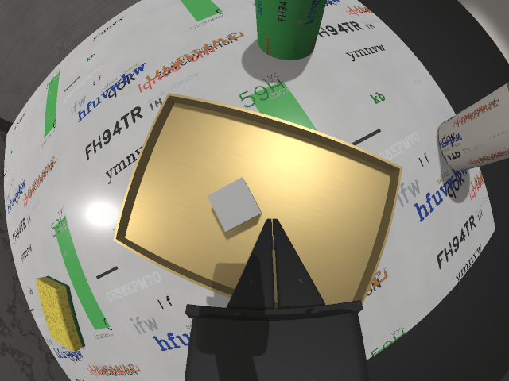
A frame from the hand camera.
**My fingers vs the sponge near (64, 310): how far apart, left to right?
1) 26 centimetres to the right
2) 26 centimetres to the left**
2) 26 centimetres to the left

**Where does the can near (289, 27) sit, left or right, with respect to the gripper?
1) left
2) right**
2) right

**Is the block near (234, 204) less than 1 centimetre from where the fingers end?
1) Yes
2) No**
2) No

**Want to know: the tray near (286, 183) or the can near (466, 135), nearer the gripper tips?
1) the tray
2) the can**
1) the tray

